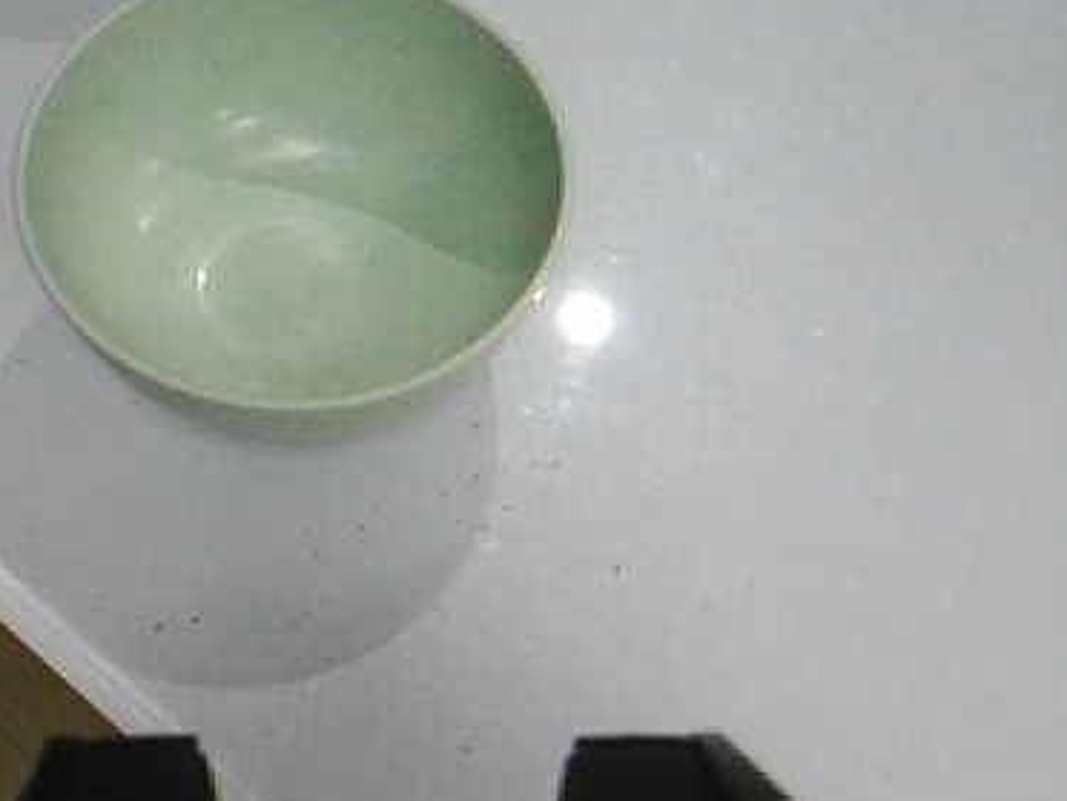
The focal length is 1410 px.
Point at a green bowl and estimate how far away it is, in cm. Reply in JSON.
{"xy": [291, 167], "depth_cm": 39.1}
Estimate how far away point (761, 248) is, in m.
0.402
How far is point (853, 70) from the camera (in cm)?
43.0
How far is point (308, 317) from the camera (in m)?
0.382
